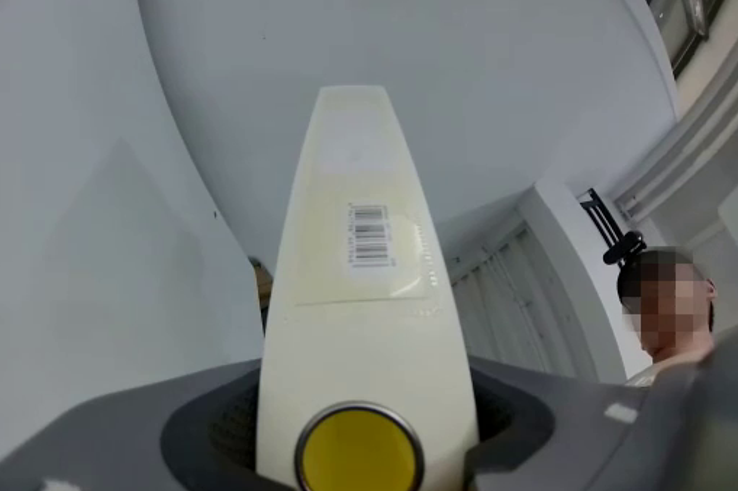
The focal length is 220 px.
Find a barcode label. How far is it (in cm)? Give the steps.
Location: (367, 222)
Opposite edges: (348, 236), (390, 236)
Size in pixels = 390 - 348 = 42 px
True size ≈ 2.0 cm
Distance from the camera = focal length · true size / size in pixels = 220 · 2.0 / 42 = 10.5 cm
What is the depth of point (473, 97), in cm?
57.1
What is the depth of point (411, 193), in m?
0.116
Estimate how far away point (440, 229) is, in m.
1.355
